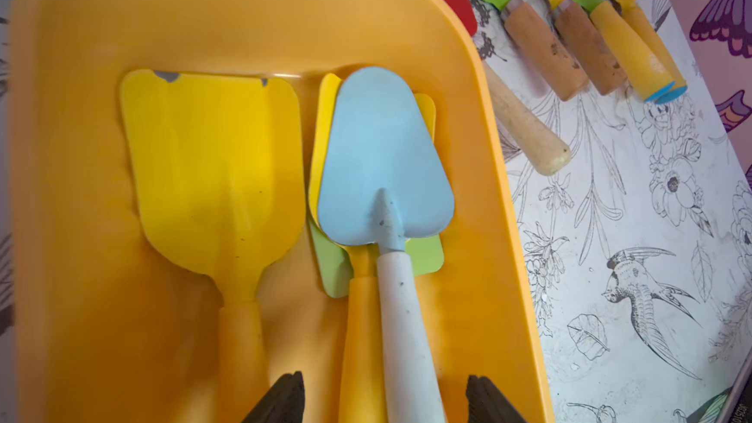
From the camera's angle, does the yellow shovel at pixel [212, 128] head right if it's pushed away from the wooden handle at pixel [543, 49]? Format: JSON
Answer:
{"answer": "no"}
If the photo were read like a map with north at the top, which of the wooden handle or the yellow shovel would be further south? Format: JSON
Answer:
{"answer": "the yellow shovel"}
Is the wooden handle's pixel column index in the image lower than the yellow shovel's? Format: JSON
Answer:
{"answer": "no"}
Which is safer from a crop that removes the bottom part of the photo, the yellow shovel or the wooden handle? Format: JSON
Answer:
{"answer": "the wooden handle"}
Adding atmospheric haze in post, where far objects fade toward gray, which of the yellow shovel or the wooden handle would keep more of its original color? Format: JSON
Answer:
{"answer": "the yellow shovel"}
